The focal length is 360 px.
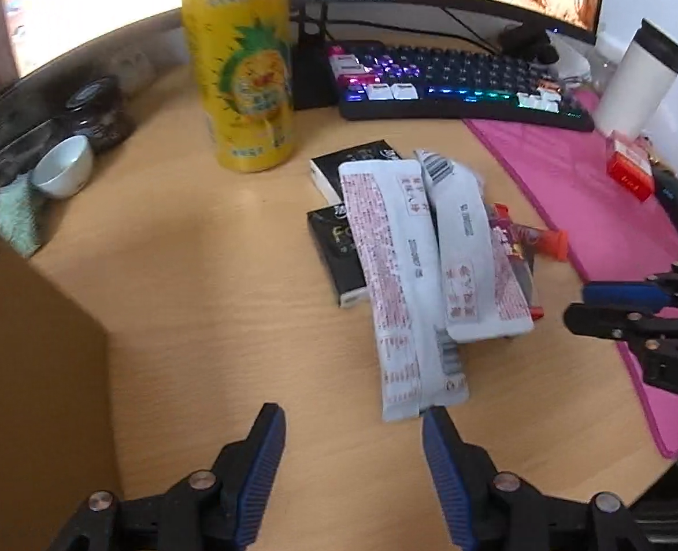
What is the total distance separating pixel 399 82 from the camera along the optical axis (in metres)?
0.275

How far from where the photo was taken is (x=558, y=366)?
0.177 m

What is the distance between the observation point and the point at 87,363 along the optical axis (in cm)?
14.9

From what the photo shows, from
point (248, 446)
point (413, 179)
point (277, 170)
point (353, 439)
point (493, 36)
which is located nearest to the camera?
point (248, 446)

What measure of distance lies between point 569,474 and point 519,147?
266 mm

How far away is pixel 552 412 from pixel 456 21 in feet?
1.637

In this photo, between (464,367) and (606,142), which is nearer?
(464,367)

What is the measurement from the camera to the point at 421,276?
0.595 ft

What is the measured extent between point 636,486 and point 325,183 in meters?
0.286

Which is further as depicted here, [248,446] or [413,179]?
[413,179]

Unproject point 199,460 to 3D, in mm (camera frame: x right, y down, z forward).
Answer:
(-72, 91, 151)

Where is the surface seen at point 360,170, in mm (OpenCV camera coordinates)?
(13, -64, 208)

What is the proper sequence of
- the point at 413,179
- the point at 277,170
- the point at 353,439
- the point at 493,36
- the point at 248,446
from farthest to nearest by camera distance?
the point at 493,36 → the point at 277,170 → the point at 413,179 → the point at 353,439 → the point at 248,446

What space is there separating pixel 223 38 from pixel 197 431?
209 millimetres

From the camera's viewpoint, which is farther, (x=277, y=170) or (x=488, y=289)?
(x=277, y=170)

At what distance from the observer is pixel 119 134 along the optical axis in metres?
0.269

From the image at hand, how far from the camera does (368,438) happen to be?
6.28 inches

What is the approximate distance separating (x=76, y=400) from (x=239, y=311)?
103 millimetres

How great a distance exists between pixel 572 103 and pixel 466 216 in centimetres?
27.8

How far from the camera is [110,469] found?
133mm

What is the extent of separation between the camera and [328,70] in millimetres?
293

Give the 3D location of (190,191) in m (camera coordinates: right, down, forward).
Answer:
(-0.109, -0.064, 0.242)

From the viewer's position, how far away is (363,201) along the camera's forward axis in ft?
0.659
